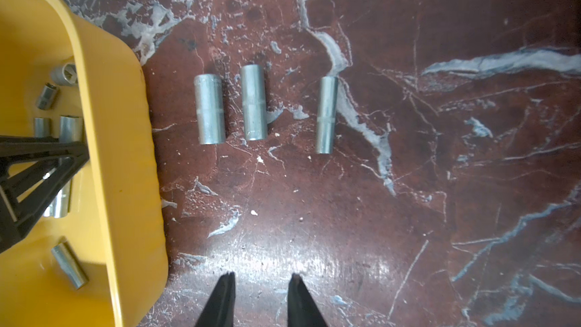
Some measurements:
Q: What is the depth gap between the gripper fingertips and the thin socket seen at (254, 95), along the approach direction only? Use inches.
A: roughly 3.8 inches
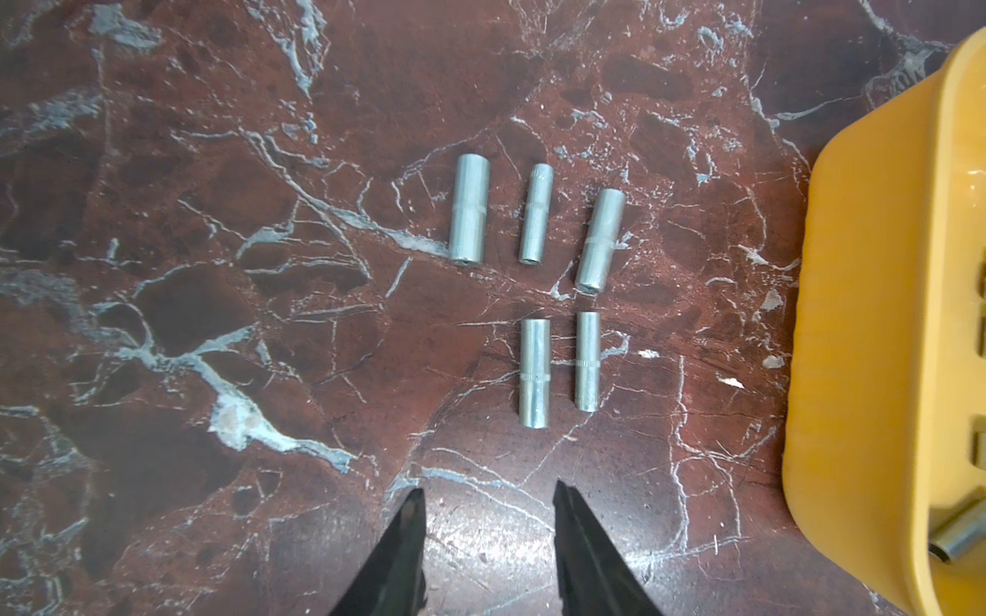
Q: What is the depth gap between the gripper fingertips and the yellow storage box seen at (888, 366), along the approach direction only? Use inches.
A: roughly 2.0 inches
